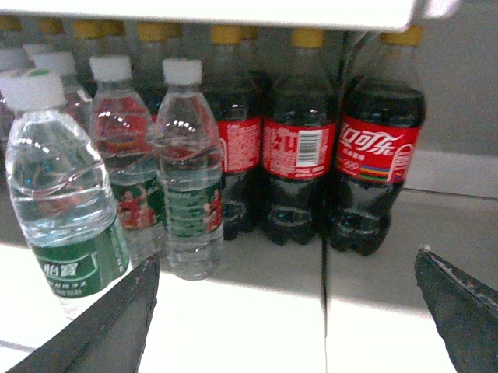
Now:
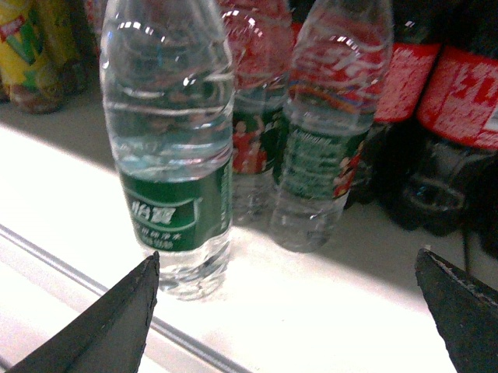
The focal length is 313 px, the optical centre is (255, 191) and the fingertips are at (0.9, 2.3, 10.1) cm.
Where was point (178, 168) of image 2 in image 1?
[75, 234]
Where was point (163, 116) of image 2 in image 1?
[57, 200]
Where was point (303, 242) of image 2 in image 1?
[199, 270]
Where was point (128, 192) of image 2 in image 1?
[39, 258]
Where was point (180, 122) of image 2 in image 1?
[70, 202]
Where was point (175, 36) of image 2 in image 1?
[55, 149]
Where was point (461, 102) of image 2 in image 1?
[278, 152]
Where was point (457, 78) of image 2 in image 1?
[272, 137]
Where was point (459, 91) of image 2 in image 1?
[275, 145]
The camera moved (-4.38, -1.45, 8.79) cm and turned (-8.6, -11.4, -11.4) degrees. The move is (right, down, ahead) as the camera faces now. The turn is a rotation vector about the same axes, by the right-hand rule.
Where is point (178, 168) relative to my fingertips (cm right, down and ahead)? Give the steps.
Same point in image 1: (75, 234)
Lens distortion: small, but the shift is too small to rely on once the turn is undone
Depth ~ 14.7 cm
Right of the camera = (x - centre x) * depth / focal length = (178 - 255) * 14.7 / 313 = -3.6 cm
Down from the camera = (y - centre y) * depth / focal length = (168 - 191) * 14.7 / 313 = -1.1 cm
Offset = (right, down, depth) - fingertips = (-3.6, -1.1, 14.7) - (0.9, 2.3, 10.1) = (-4.5, -3.4, 4.6) cm
Would the fingertips close on that exact spot? no
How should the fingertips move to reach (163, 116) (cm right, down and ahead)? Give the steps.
Same point in image 1: (57, 200)
Lens distortion: small, but the shift is too small to rely on once the turn is undone
Depth ~ 13.4 cm
Right of the camera = (x - centre x) * depth / focal length = (163 - 255) * 13.4 / 313 = -3.9 cm
Down from the camera = (y - centre y) * depth / focal length = (116 - 191) * 13.4 / 313 = -3.2 cm
Offset = (right, down, depth) - fingertips = (-3.9, -3.2, 13.4) - (0.9, 2.3, 10.1) = (-4.8, -5.5, 3.3) cm
Would the fingertips close on that exact spot? no
